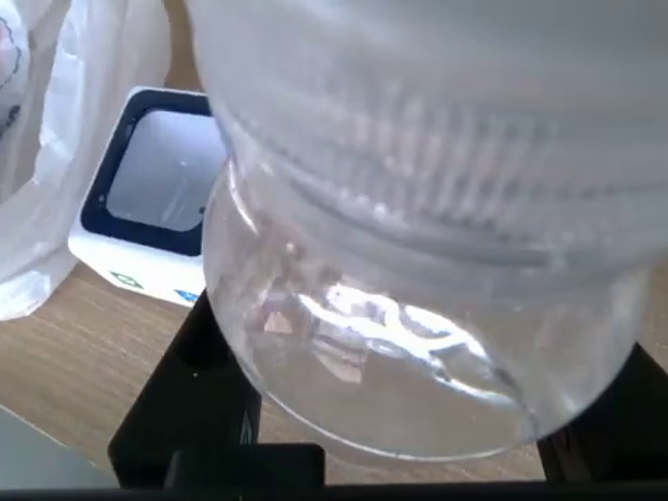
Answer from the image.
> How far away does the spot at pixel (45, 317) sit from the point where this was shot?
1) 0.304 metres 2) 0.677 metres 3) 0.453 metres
1
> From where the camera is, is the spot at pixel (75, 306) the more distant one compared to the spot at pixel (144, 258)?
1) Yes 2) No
1
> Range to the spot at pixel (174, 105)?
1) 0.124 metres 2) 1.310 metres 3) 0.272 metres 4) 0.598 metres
3
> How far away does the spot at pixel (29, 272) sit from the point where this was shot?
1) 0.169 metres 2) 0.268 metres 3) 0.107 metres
2
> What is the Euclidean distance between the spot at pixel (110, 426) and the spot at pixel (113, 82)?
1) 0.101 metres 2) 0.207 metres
2
